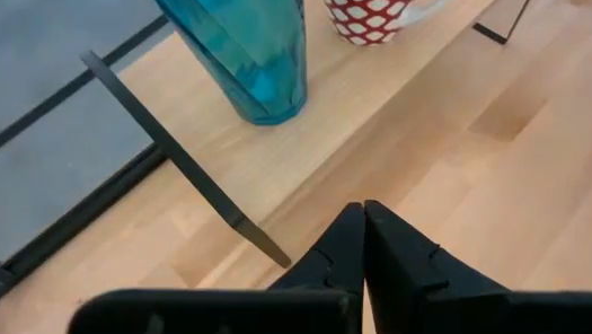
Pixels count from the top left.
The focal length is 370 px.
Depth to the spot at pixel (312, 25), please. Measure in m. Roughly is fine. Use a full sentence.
The spot at pixel (312, 25) has a depth from the camera of 0.32 metres.

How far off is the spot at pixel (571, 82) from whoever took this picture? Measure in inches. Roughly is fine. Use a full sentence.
The distance between the lens and the spot at pixel (571, 82) is 17 inches.

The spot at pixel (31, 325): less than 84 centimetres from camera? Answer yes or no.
Yes

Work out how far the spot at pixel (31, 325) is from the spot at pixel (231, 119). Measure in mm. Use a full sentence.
The 3D distance between the spot at pixel (31, 325) and the spot at pixel (231, 119) comes to 318 millimetres.

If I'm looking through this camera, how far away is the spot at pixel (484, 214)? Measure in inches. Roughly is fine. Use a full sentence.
In this image, the depth of the spot at pixel (484, 214) is roughly 15 inches.

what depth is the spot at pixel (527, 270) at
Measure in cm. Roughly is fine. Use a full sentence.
From where the picture was taken, the spot at pixel (527, 270) is about 35 centimetres away.

